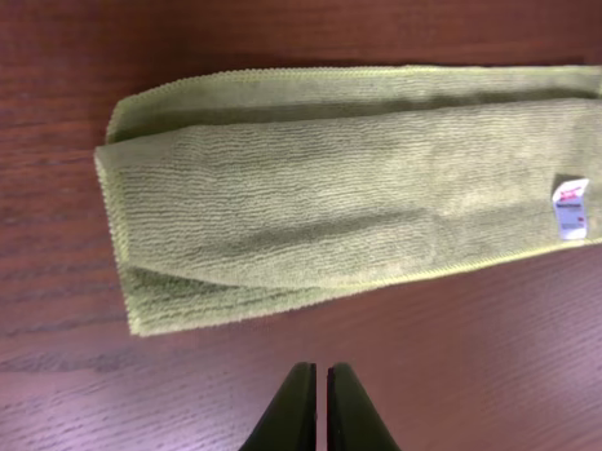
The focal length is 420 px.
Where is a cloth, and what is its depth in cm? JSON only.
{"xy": [310, 186], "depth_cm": 19.0}
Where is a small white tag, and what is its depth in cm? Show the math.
Pixel: (569, 195)
Edges: (569, 239), (570, 181)
Size in the image = √((570 - 569)² + (239 - 181)²) = 58 px
True size ≈ 3.7 cm
Depth = focal length · true size / size in the image = 420 · 3.7 / 58 = 26.8 cm
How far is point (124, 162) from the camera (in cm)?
15.4
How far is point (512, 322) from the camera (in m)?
0.27
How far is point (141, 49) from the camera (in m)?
0.19
